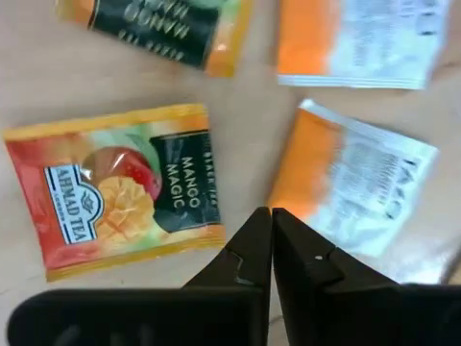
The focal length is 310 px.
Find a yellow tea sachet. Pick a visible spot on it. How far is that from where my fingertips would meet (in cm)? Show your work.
Where the fingertips would meet: pixel (277, 225), depth ≈ 10.9 cm
Yellow tea sachet: pixel (115, 171), depth ≈ 12.4 cm
Ahead = object depth − fingertip depth = 12.4 − 10.9 = 1.5 cm
Right of the fingertips ≈ -6.3 cm
Down from the fingertips ≈ -1.9 cm
Straight-line distance = √(ahead² + right² + down²) = √(1.5² + (-6.3)² + (-1.9)²) = 6.7 cm
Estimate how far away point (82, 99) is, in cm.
11.9
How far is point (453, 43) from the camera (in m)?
0.15
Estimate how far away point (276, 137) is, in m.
0.14
